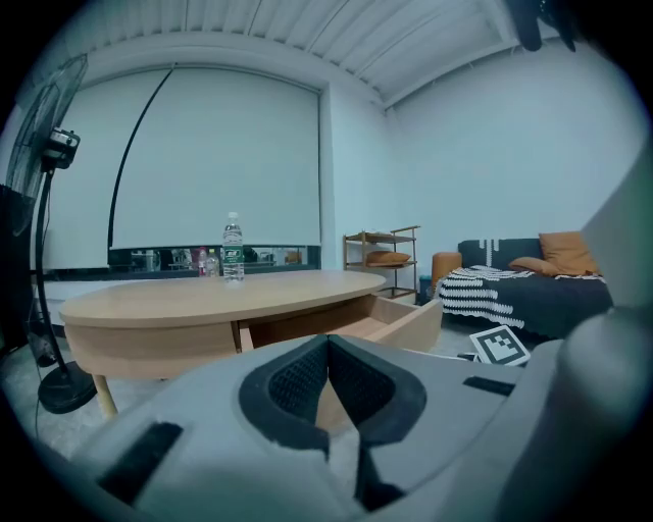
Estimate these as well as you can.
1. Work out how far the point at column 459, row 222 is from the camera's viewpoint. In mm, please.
1289
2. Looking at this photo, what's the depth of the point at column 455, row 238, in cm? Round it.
134
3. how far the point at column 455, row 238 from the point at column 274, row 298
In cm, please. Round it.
181
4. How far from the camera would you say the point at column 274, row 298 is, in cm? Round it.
30
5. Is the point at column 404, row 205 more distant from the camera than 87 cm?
yep
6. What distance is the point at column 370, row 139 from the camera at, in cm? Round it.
154
